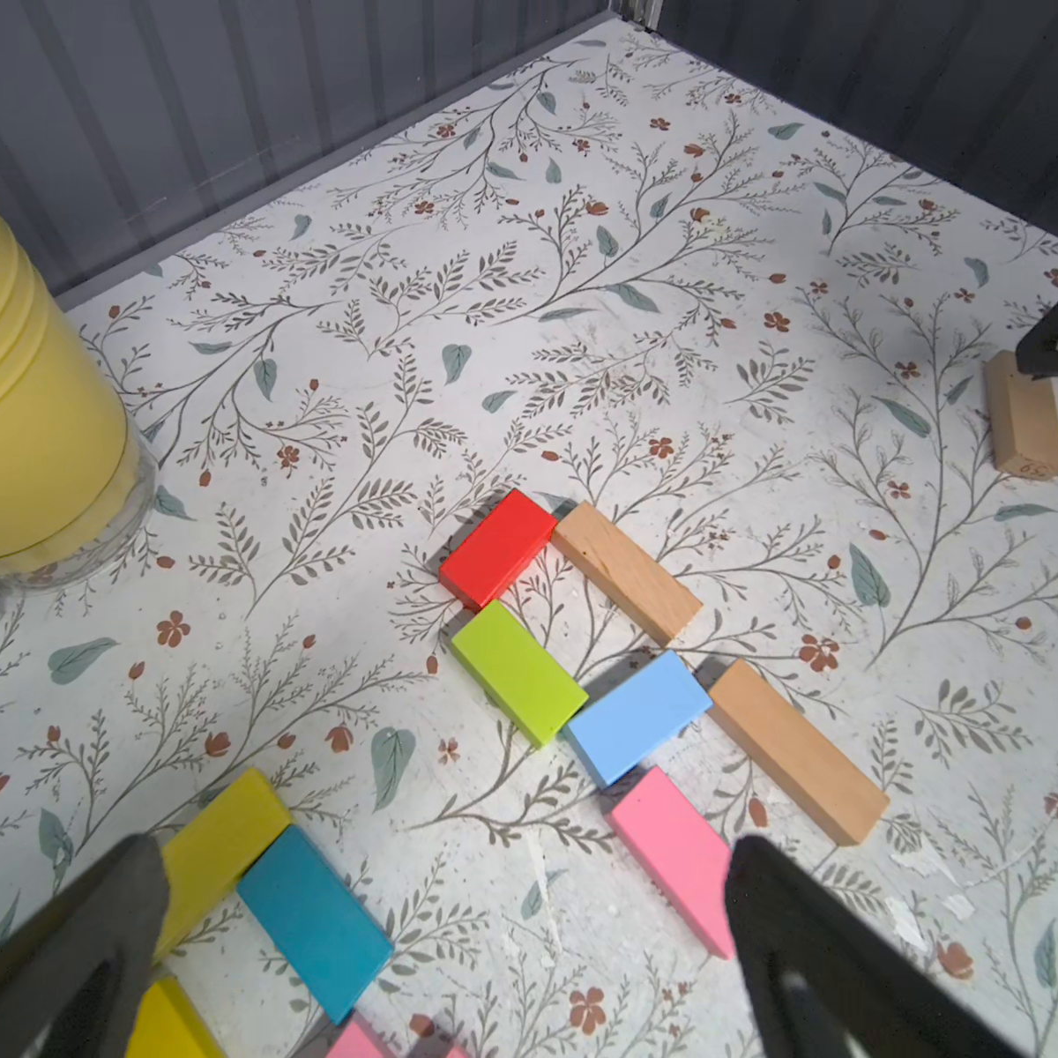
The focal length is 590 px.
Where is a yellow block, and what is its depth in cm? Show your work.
Pixel: (240, 824)
Endpoints: (178, 833), (232, 890)
Apparent span = √((232 - 178)² + (890 - 833)²) = 79 px
Actual span ≈ 3.1 cm
Distance = focal length · actual span / apparent span = 590 · 3.1 / 79 = 23.2 cm
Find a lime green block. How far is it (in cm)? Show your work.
Pixel: (522, 677)
Endpoints: (470, 622), (564, 723)
Apparent span = √((564 - 470)² + (723 - 622)²) = 138 px
Actual span ≈ 5.9 cm
Distance = focal length · actual span / apparent span = 590 · 5.9 / 138 = 25.2 cm
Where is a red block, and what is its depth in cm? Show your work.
Pixel: (492, 556)
Endpoints: (456, 595), (540, 506)
Apparent span = √((540 - 456)² + (595 - 506)²) = 122 px
Actual span ≈ 6.2 cm
Distance = focal length · actual span / apparent span = 590 · 6.2 / 122 = 30.0 cm
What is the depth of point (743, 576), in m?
0.305
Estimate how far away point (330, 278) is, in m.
0.409
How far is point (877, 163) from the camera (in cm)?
45.6
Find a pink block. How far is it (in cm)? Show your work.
Pixel: (681, 850)
Endpoints: (660, 888), (723, 839)
Apparent span = √((723 - 660)² + (888 - 839)²) = 80 px
Actual span ≈ 3.1 cm
Distance = focal length · actual span / apparent span = 590 · 3.1 / 80 = 22.9 cm
